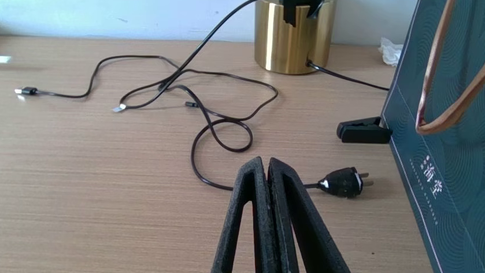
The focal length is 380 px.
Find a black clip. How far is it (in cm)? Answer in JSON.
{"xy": [362, 130], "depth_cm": 45.9}
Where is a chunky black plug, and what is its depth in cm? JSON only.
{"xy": [344, 183], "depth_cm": 38.9}
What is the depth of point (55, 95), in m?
0.535
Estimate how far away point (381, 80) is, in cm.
57.6
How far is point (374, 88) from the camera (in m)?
0.561
